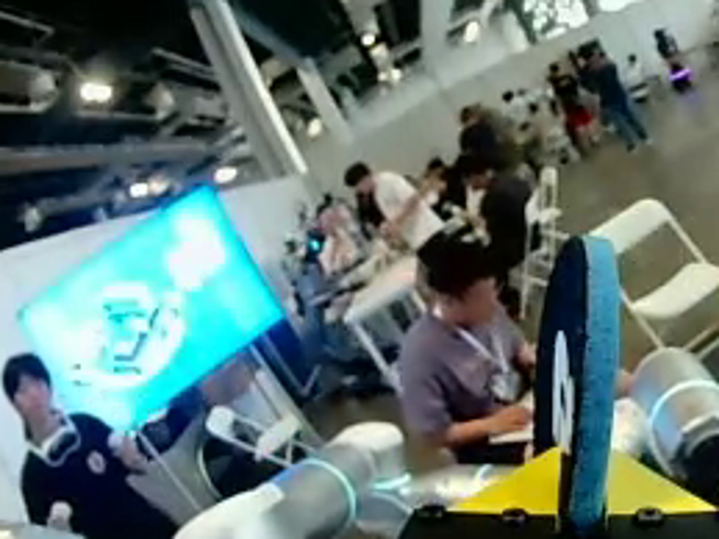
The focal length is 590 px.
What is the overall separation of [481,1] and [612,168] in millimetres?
3030

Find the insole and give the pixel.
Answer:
(576, 359)

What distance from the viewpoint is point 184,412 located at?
3.727 m

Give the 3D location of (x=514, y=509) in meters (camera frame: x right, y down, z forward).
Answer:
(0.023, 0.040, 0.089)

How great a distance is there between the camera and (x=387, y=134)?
777.9 cm

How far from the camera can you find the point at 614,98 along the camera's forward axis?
6460 mm

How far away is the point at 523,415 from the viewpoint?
1.759m

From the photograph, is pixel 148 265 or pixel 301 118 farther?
pixel 301 118

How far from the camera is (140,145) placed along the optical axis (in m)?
7.571

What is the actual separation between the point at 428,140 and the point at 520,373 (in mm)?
6027

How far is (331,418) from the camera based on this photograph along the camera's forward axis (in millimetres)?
4774

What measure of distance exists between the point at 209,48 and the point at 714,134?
588.2 cm

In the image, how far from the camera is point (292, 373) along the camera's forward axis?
17.272 feet

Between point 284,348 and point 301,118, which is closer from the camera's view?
point 284,348

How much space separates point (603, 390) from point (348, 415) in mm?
4638

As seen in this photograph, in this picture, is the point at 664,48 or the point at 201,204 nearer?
the point at 201,204

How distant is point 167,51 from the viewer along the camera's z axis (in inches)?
267.01

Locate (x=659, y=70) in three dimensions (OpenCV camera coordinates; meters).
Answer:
(3.823, -2.672, 6.653)
